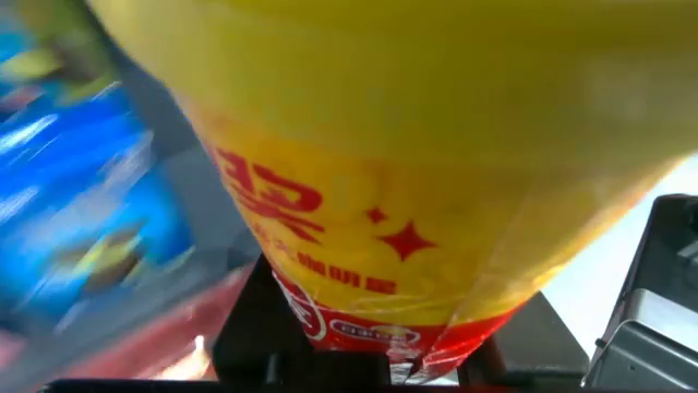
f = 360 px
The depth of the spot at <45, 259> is 17 cm.
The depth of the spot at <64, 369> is 22 cm.
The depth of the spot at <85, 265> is 19 cm.
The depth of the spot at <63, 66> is 30 cm.
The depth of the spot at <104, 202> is 17 cm.
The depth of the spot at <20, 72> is 28 cm.
